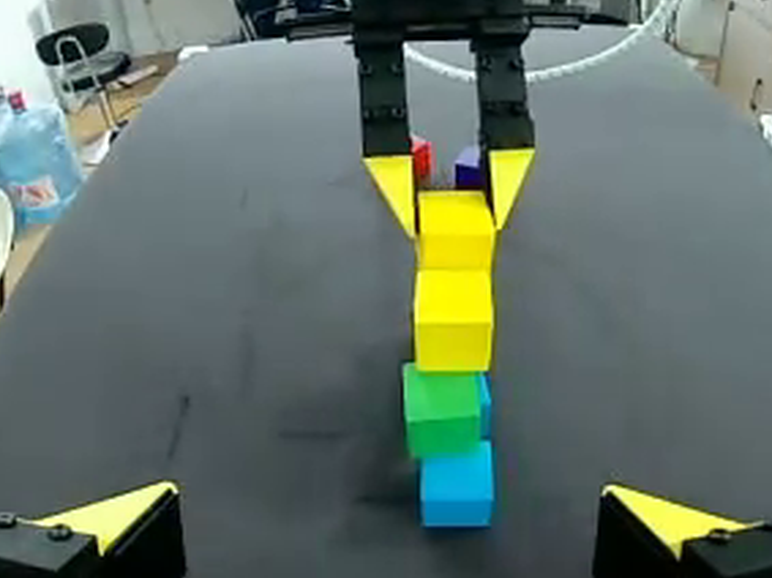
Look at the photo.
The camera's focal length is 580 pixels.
(1) Does the yellow cube located at (454,298) come in narrower than 4 centimeters? Answer yes or no.
Solution: yes
(2) On screen, must the yellow cube located at (454,298) move down or up to reach the green cube located at (443,402)?
Solution: down
(3) Is the gripper opening of 6 centimeters too narrow to fit around the green cube located at (443,402)? Answer yes or no.
Solution: no
(4) Is the measured width of the bright blue cube located at (454,478) below 5 centimeters? Answer yes or no.
Solution: yes
